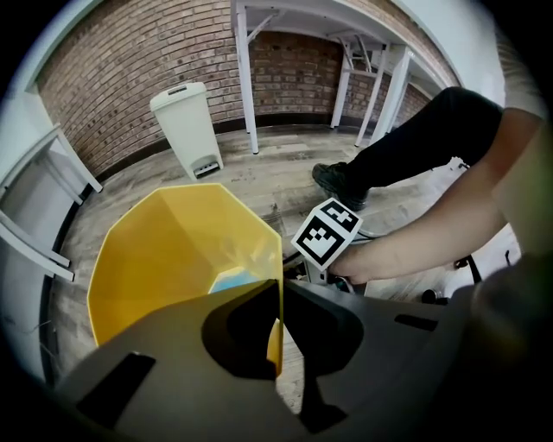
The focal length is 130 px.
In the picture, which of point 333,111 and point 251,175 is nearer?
point 251,175

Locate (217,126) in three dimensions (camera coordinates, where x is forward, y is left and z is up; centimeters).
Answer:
(84.8, 46.1, 71.8)

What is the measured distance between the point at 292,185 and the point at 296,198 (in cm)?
8.0

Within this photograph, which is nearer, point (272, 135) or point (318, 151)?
point (318, 151)

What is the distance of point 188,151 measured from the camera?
0.443 meters

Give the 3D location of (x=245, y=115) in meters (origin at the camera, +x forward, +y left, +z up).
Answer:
(0.755, 0.210, 0.714)

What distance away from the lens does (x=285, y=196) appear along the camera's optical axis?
0.509 metres

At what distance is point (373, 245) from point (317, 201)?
355 mm

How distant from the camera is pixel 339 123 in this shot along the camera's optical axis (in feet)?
3.187

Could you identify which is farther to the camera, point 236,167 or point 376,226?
point 236,167

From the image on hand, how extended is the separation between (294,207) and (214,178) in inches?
15.96

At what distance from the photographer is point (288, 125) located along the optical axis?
967 mm

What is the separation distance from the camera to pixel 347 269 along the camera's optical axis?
0.555 ft

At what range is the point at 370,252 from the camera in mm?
153

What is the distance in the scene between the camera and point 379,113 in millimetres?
945

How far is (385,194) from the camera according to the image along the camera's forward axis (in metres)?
0.524

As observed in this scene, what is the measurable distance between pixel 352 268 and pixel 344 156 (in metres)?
0.753
